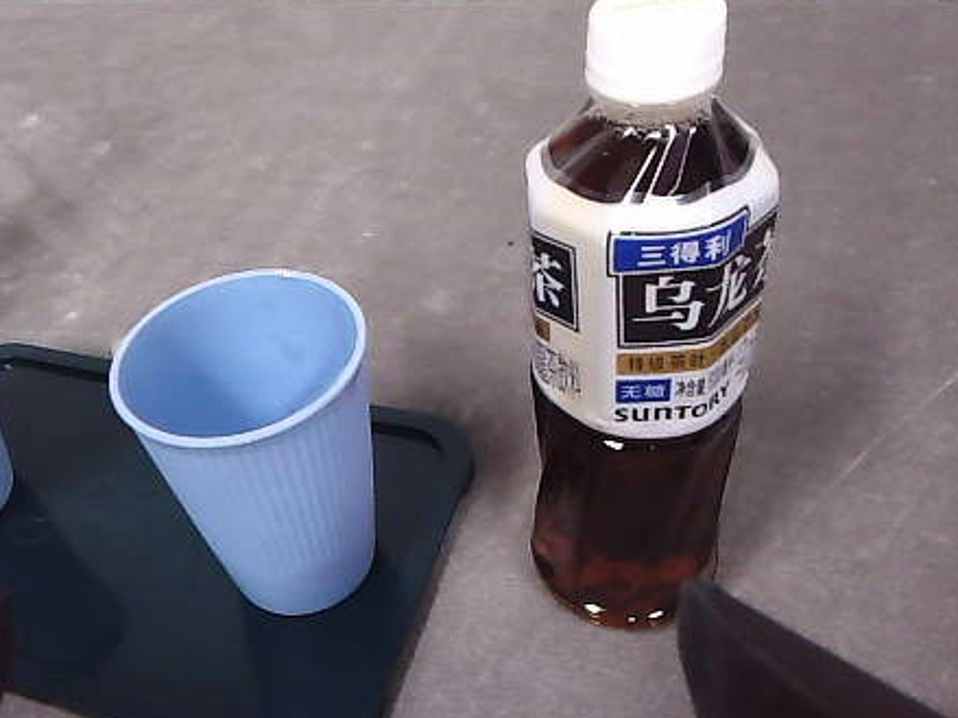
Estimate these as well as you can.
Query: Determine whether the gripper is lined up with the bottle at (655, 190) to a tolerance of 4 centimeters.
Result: No
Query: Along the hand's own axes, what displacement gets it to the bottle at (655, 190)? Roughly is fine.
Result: 7 centimeters to the right, 3 centimeters up and 12 centimeters forward
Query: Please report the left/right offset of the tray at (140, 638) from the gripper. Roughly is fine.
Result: 8 centimeters to the left
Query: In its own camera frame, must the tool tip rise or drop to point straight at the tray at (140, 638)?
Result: Down
